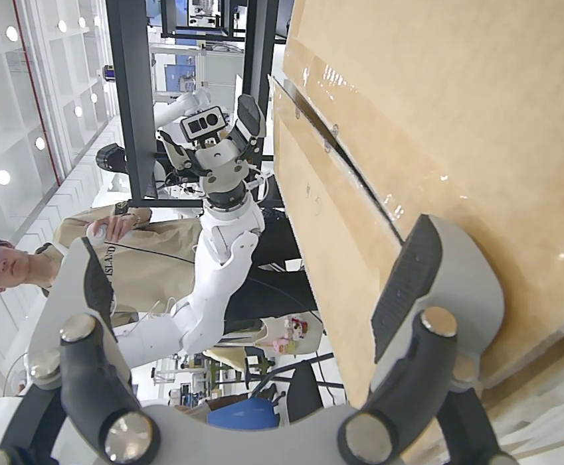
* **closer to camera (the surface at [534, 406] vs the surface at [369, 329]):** the surface at [534, 406]
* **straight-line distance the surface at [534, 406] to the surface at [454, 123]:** 0.088 meters
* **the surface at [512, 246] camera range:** 0.081 meters
